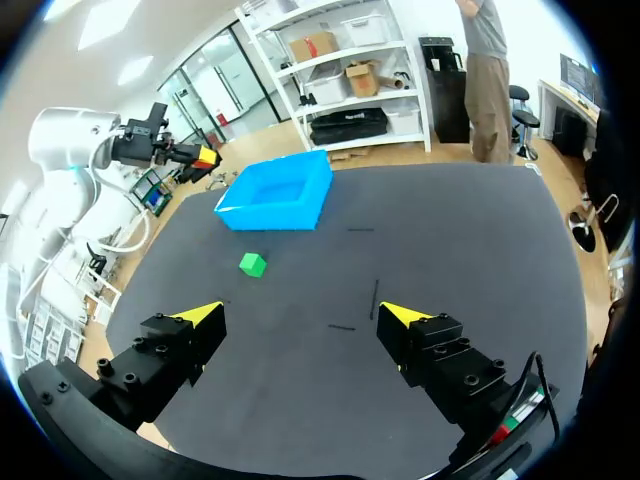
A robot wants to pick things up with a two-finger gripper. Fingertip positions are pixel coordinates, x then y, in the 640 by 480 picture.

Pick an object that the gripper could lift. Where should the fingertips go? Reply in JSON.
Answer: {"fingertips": [[249, 283], [263, 253]]}

